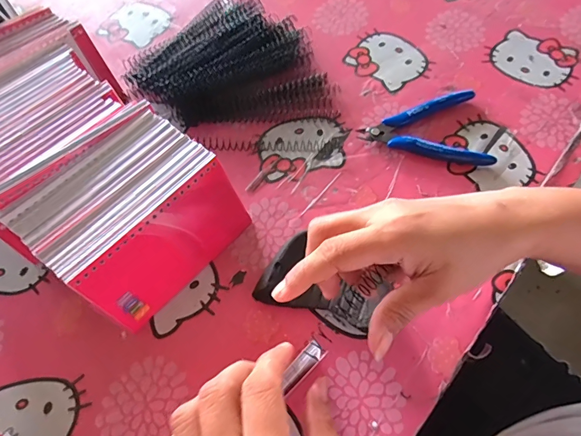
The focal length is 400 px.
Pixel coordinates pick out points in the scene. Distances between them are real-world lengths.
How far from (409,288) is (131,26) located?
0.452m

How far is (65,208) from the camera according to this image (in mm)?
285

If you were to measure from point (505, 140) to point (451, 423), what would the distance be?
321mm

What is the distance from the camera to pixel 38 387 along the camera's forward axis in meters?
0.304

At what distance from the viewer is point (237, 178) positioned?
1.242ft

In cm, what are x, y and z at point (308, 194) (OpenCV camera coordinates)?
(1.6, -2.1, 36.8)

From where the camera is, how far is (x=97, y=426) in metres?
0.290

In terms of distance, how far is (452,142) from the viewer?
386mm

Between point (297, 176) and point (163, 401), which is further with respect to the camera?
point (297, 176)

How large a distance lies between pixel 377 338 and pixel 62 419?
23.7cm

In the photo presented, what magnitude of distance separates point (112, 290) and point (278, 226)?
142 mm

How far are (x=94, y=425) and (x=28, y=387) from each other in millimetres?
63

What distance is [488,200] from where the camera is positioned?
232mm

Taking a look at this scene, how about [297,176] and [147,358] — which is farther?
[297,176]

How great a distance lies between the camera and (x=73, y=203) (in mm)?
288

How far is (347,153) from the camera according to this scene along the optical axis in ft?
1.267

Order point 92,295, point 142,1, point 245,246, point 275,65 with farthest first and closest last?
point 142,1 → point 275,65 → point 245,246 → point 92,295

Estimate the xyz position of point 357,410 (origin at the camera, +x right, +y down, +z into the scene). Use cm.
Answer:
(4.7, 13.7, 28.7)

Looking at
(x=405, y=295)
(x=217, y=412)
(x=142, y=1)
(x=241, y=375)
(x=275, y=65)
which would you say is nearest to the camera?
(x=217, y=412)

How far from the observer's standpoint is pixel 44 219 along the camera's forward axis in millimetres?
281

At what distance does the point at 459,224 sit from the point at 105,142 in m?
0.255

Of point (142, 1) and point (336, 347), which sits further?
point (142, 1)

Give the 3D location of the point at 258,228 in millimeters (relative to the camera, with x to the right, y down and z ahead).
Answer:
(-28, 10, 356)
